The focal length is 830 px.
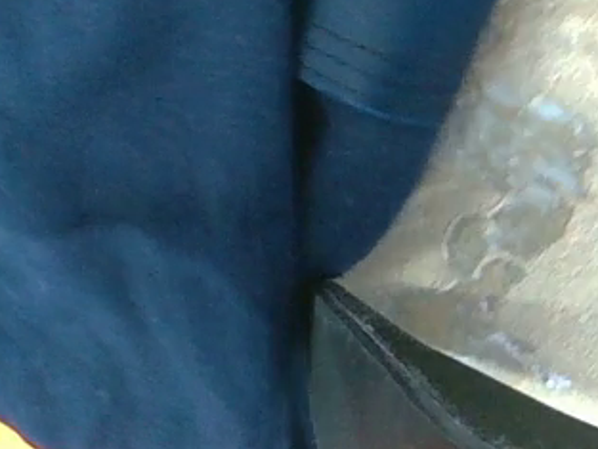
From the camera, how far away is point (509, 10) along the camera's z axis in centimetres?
11.8

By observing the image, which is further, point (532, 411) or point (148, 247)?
point (148, 247)

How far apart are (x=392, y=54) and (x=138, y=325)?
0.070 metres

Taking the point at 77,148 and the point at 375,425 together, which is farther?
the point at 77,148

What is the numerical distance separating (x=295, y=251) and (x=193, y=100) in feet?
0.100

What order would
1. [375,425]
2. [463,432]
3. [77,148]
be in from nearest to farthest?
1. [463,432]
2. [375,425]
3. [77,148]

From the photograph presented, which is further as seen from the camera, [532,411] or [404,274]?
[404,274]

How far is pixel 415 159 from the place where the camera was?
130 mm

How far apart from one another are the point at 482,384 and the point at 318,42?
0.169 feet

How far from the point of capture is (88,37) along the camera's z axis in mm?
123

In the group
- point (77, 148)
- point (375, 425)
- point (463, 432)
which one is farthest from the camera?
point (77, 148)

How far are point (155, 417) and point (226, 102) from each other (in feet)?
0.243

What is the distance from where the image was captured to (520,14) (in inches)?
4.61

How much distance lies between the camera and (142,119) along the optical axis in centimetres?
13.0

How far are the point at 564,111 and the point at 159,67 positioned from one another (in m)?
0.058

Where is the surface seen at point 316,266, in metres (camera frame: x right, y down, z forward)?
(0.002, 0.007, 0.143)

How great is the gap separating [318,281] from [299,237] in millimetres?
10

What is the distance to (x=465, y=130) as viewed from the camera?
129 mm

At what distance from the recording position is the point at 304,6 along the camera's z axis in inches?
4.64

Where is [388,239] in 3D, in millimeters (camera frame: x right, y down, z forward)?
(14, 2, 143)

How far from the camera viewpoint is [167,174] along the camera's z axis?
0.135 meters

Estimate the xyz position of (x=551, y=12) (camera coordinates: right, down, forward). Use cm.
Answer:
(3.2, -2.8, 11.6)

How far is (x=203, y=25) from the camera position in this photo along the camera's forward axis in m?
0.119
